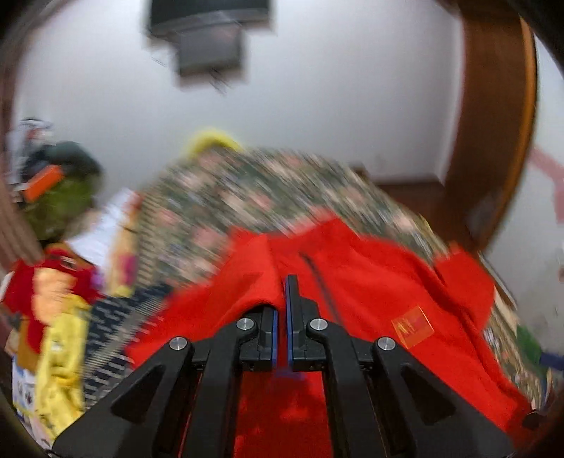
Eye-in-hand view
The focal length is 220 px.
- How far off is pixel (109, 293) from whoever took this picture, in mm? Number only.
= 337
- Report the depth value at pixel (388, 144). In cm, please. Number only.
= 154.6
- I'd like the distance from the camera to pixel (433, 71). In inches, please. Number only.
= 45.0
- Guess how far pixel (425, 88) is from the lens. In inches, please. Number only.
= 49.1
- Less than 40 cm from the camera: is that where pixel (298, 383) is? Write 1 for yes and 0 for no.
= 1
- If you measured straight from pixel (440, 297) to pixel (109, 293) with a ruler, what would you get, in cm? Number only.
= 63.9
